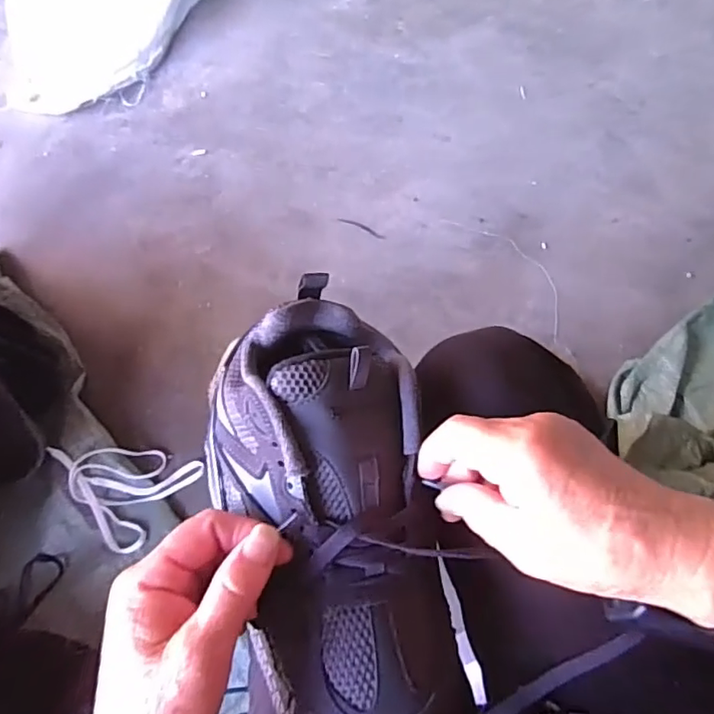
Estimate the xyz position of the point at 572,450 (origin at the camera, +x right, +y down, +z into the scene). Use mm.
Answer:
(99, 41, 247)

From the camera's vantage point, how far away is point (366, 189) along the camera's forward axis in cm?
87.1

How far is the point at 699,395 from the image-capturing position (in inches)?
27.41

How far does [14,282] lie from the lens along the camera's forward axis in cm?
90.1

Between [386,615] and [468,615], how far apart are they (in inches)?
4.75

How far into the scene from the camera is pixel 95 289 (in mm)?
894

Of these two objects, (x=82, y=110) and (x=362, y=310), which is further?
(x=82, y=110)

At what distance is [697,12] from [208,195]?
37.22 inches

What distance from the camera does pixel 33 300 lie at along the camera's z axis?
2.928ft

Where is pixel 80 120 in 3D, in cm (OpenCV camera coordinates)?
(-49.7, -43.8, 98.8)

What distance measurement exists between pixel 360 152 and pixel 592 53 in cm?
46.4

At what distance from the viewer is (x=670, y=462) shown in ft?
2.20

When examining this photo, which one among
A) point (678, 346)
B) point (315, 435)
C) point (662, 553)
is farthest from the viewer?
point (678, 346)

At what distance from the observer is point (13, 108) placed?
3.325ft

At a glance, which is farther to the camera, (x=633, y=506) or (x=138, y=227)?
(x=138, y=227)

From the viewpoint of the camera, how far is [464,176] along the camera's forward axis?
0.85 metres

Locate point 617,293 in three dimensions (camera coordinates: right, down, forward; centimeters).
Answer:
(39.5, -9.9, 78.3)

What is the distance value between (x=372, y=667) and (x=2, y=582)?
69.5cm

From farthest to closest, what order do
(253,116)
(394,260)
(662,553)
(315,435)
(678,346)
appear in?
(253,116) → (394,260) → (678,346) → (315,435) → (662,553)

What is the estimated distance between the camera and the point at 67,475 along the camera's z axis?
0.80 m

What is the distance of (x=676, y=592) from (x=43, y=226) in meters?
1.03

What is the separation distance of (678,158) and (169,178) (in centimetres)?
85.3
